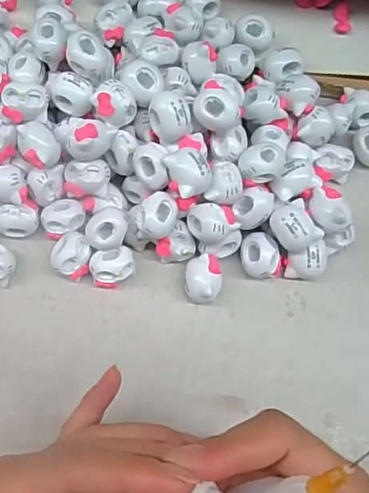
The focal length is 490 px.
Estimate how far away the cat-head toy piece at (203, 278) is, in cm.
27.8
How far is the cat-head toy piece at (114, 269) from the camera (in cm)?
28.1
